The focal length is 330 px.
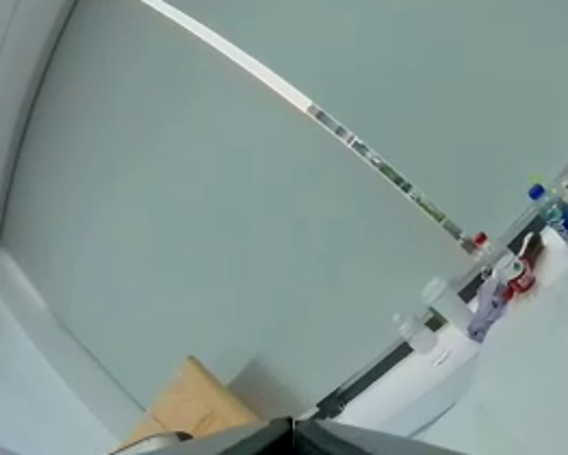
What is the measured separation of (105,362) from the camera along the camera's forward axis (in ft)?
6.30

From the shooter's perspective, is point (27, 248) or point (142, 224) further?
point (27, 248)

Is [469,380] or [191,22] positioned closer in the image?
[469,380]

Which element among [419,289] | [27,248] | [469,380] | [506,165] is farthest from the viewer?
[27,248]

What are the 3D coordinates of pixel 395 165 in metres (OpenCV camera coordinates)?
(0.406, -0.229, 1.155)

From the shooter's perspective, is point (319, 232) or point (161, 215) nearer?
point (319, 232)

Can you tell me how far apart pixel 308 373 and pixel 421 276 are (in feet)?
2.23

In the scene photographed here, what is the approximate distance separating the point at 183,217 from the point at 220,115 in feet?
1.62

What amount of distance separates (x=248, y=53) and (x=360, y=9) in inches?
18.60

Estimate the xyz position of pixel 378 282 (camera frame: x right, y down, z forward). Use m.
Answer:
(0.371, 0.215, 1.239)

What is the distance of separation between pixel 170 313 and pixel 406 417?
1.23 m

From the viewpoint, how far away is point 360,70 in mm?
1141

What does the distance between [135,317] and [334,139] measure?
4.697ft

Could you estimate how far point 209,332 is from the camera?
1.56 m

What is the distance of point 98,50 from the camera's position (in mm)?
1534

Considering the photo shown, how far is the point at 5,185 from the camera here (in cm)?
200.6

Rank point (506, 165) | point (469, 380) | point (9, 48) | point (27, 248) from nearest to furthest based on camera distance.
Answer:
point (469, 380) → point (506, 165) → point (9, 48) → point (27, 248)

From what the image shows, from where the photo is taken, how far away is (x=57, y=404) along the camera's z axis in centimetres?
182.8

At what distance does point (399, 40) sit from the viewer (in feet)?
3.54

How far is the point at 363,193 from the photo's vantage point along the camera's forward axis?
1209mm

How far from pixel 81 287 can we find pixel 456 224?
6.868ft

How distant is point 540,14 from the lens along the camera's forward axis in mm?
895

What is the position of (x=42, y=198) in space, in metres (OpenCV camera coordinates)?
(-1.584, -0.219, 1.873)
